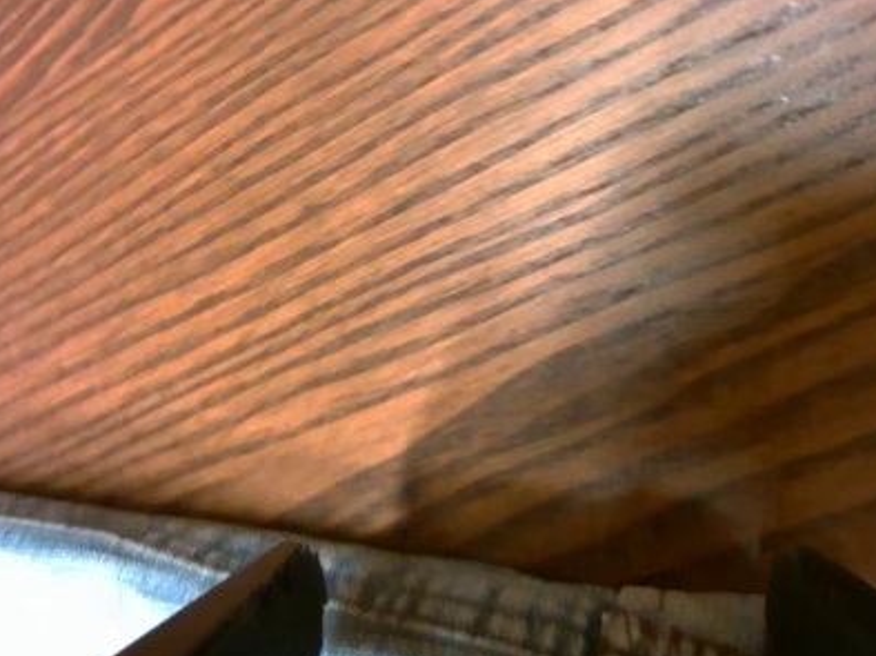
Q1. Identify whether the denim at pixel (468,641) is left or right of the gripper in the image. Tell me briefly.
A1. Looks like left.

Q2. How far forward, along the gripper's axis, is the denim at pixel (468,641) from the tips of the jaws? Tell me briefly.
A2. 0.8 centimetres from the fingertips.

